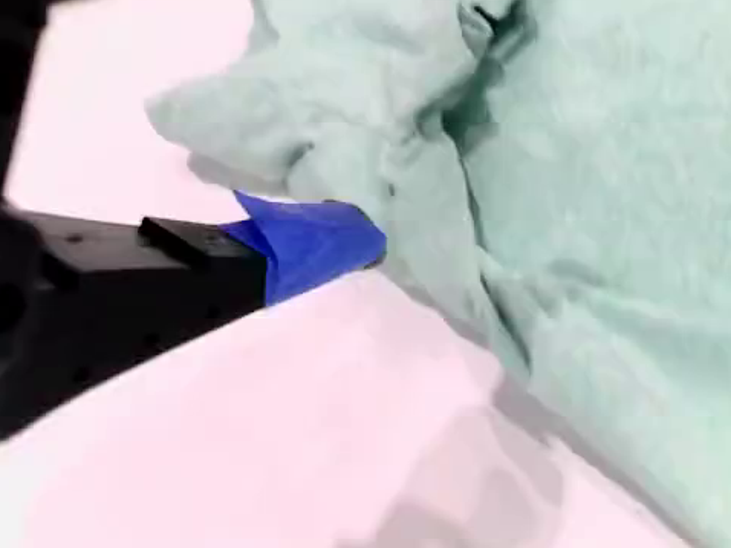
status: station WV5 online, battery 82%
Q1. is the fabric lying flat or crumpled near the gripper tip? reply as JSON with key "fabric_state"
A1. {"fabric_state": "crumpled"}

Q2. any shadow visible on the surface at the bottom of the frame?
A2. Yes, there's a grey shadow on the surface near the bottom.

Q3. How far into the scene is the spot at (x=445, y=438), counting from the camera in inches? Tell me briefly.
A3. It's roughly 6.3 inches from the lens.

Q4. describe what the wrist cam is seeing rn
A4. A black gripper with blue material wrapped around its tip reaches in from the left. It is at the edge of a rumpled pale green cloth lying on a white-pink surface. There's a soft grey shadow on the surface near the bottom.

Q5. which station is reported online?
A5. The station reported online is WV5.

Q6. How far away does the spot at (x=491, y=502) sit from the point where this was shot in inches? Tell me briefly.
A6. I'd say 5.8 inches.

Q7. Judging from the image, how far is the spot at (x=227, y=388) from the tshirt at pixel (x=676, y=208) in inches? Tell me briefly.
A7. roughly 5.7 inches

